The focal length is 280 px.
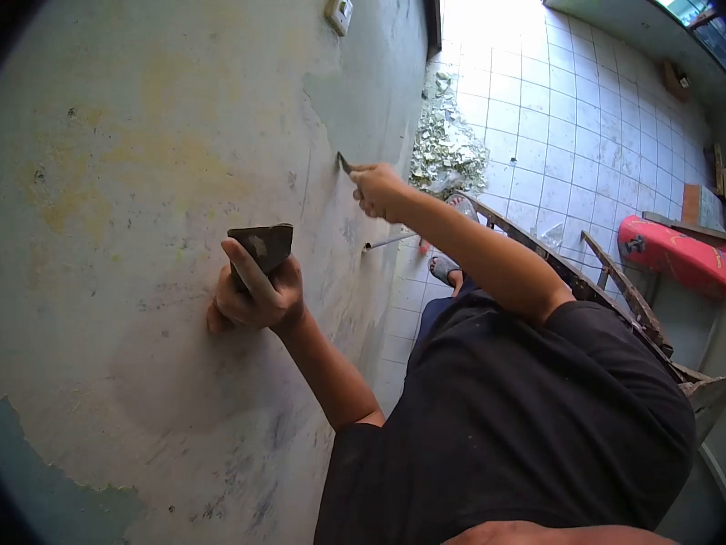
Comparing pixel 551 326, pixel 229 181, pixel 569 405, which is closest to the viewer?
pixel 569 405

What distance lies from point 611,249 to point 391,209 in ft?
6.261

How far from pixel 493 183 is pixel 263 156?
161.4 cm

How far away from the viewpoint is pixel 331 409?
0.397 m

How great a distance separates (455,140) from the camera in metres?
1.507

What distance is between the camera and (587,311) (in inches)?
9.80

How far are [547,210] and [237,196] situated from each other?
182.2 centimetres

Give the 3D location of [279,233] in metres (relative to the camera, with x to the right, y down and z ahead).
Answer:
(-0.071, -0.033, 0.227)

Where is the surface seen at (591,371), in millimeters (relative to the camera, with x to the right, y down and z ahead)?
(206, 91, 179)

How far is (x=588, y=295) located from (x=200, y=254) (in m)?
0.719

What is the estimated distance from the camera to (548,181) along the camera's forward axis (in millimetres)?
1431

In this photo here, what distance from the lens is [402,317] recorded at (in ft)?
6.069

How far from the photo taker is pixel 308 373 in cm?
37.4

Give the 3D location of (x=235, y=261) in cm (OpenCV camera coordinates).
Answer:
(-10.4, -0.9, 21.3)

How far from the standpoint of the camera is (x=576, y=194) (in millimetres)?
1379

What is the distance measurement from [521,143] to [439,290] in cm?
111.2

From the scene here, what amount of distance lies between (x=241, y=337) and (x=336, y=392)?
0.531ft

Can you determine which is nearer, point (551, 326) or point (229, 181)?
point (229, 181)

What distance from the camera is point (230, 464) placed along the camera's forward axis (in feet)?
0.962

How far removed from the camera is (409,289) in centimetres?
189.5

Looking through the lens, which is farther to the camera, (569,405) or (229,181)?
(229,181)

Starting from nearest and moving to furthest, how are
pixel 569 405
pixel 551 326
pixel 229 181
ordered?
pixel 569 405
pixel 229 181
pixel 551 326
